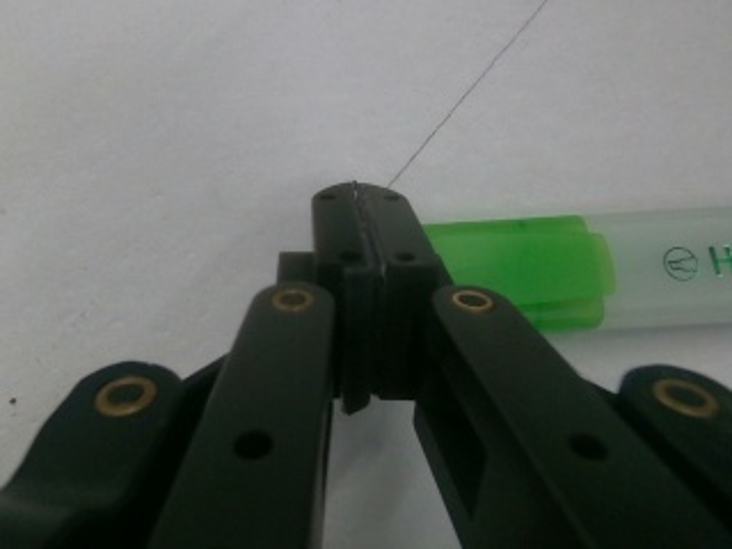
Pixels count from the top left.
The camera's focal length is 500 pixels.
Work out how far pixel x=438, y=504 is from pixel x=687, y=341. Report lengths in cm. A rough figure will do. 6 centimeters
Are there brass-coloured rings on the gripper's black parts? Yes, there are several brass-coloured rings on the black parts.
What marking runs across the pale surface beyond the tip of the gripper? A thin dark line runs diagonally across it.
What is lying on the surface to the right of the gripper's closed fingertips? A highlighter with a green cap is lying to the right of the fingertips.
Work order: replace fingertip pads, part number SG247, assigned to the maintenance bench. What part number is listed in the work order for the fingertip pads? SG247
does the green highlighter near x=623, y=268 sit further than 20 centimeters away from the lens nope
Estimate the distance that separates the green highlighter near x=623, y=268 and pixel x=42, y=364. Report lengths in cm. A rough figure will do. 12 centimeters
Find the depth of pixel x=309, y=348. Report lengths in cm. A rough figure will do. 7 centimeters
